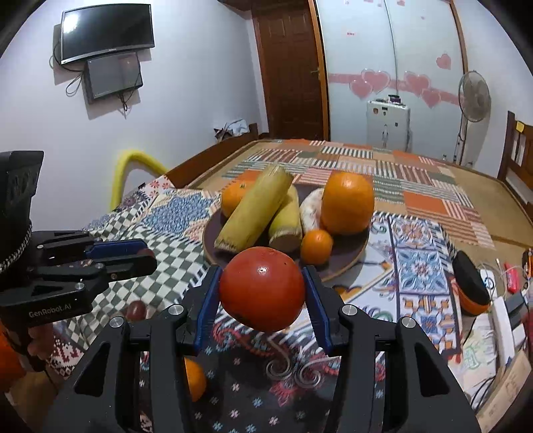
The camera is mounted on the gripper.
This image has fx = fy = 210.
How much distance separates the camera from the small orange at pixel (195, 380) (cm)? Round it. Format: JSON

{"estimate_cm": 10}

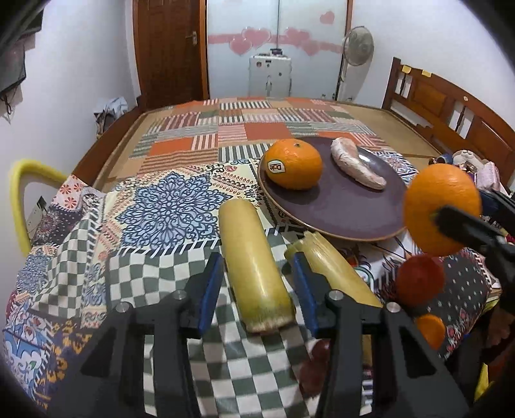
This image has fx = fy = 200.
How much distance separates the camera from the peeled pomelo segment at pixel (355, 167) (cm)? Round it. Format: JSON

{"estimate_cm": 22}

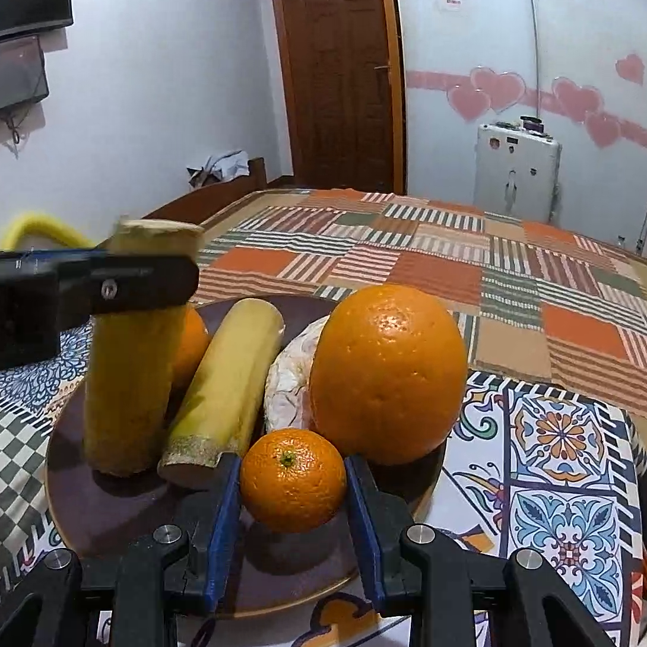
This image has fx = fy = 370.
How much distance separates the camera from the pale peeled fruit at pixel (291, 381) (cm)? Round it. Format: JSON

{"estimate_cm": 16}

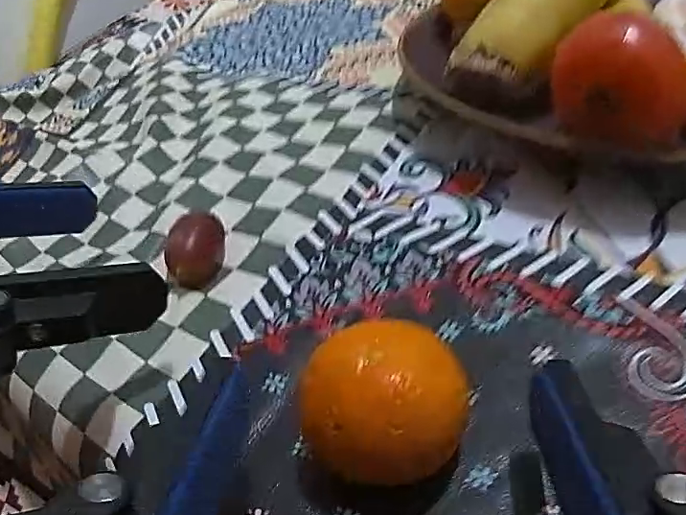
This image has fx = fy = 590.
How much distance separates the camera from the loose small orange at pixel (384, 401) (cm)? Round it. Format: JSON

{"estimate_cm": 11}

